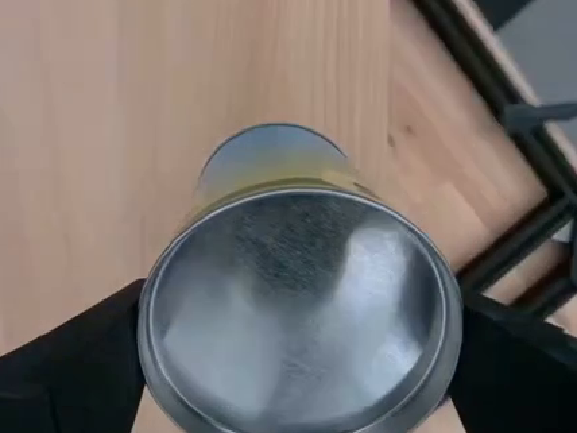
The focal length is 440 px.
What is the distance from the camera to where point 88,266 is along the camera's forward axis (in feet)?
0.70

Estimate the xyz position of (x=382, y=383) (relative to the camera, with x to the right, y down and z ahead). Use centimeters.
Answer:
(2.1, 3.7, 9.9)

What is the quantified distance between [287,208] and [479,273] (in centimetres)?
34.0

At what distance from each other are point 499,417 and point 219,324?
56 mm

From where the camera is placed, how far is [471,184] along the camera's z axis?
394 millimetres

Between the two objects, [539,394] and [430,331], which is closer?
[539,394]

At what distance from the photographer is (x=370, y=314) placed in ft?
0.32

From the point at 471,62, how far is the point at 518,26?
1045 mm

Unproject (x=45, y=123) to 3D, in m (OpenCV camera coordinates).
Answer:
(-0.120, -0.046, 0.207)

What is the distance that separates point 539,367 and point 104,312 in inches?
2.98

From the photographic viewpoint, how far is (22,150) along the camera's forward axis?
0.676 ft

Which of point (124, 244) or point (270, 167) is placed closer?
point (270, 167)

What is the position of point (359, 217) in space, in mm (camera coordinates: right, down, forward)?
(14, 0, 92)

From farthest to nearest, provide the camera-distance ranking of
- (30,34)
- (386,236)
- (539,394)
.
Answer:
(30,34) > (386,236) > (539,394)

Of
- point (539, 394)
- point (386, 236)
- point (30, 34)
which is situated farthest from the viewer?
point (30, 34)

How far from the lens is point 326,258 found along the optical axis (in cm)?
9.5

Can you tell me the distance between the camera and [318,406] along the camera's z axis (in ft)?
0.32

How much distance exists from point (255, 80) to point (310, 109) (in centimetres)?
3.1

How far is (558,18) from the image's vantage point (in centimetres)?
124.3

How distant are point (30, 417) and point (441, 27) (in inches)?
15.65

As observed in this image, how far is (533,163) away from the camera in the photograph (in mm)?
395

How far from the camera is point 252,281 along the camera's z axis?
0.310ft

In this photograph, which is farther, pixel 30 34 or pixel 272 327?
pixel 30 34
